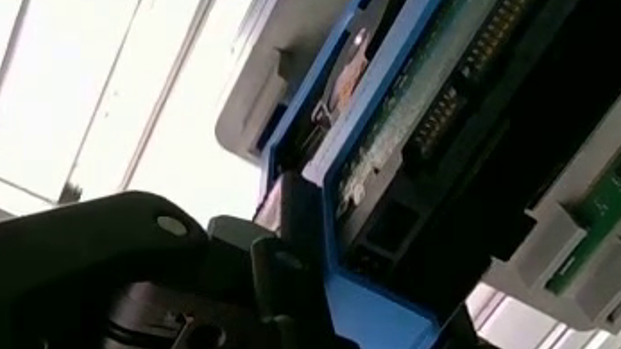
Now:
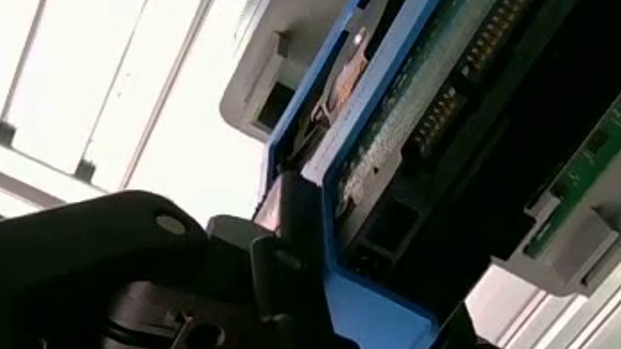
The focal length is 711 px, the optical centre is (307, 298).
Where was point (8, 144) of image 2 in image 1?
out of view
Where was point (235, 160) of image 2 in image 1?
[232, 187]
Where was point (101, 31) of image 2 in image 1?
[85, 46]
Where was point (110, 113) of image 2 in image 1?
[96, 135]
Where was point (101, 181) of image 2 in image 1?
hidden
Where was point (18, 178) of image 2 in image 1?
out of view
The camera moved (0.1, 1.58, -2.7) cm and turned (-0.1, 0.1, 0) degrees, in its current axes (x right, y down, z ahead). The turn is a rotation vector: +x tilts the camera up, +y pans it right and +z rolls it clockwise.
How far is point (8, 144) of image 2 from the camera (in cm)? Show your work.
Match in image 1: out of view, so can't triangulate
Depth ≈ 33.5 cm
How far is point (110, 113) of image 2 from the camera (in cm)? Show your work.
Match in image 1: (96, 135)
Lens distortion: small
Without the rotation = (96, 135) rotated by (0.1, -0.1, 0) degrees = (95, 134)
Shift in y = 134 - 113 = 21 px
Pixels from centre = 134 - 298 = -164 px
Depth = (focal length * move down - pixels from centre * move ahead) / shift = (711 * 1.58 - (-164) * (-2.7)) / 21 = (1123.38 - 442.8) / 21 = 680.58 / 21 = 32.4 cm
